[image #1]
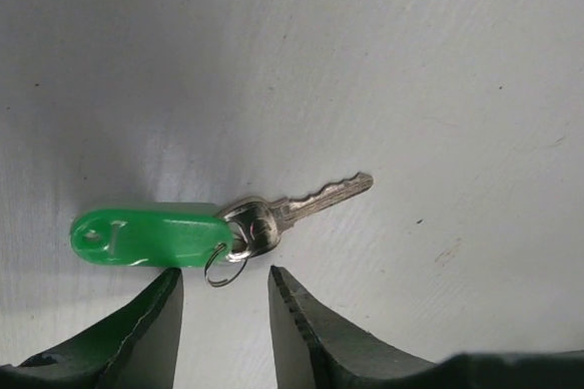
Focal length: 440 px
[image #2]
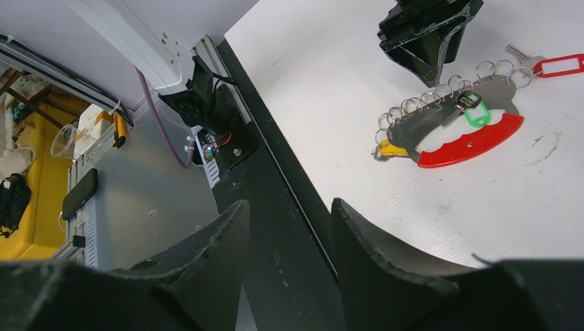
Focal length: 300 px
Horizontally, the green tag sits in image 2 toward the right.
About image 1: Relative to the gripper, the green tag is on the left.
